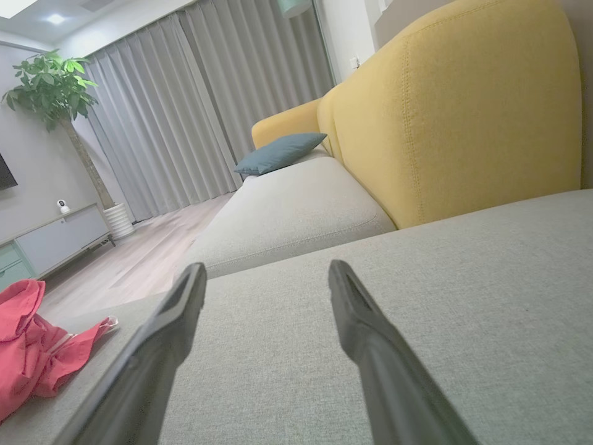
Operator: The tall plant near 47,93 is how far from the camera? [meters] Digits only.
Robot: 2.81
Operator: How far does the camera sit from the spot at 36,334? [meters] Digits only.
Robot: 0.34
Operator: What distance is the spot at 6,417 from the camera at? [meters] Digits only.
Robot: 0.30
Operator: Based on this photo, what's the distance between the spot at 6,417 and the tall plant near 47,93? [meters] Digits only.
Robot: 3.61
Operator: Work out how far the spot at 121,201 is from the camera's viewpoint. [meters] Digits only.
Robot: 3.87
Operator: Can you tell how far the spot at 236,125 is from the camera? [meters] Digits only.
Robot: 3.77
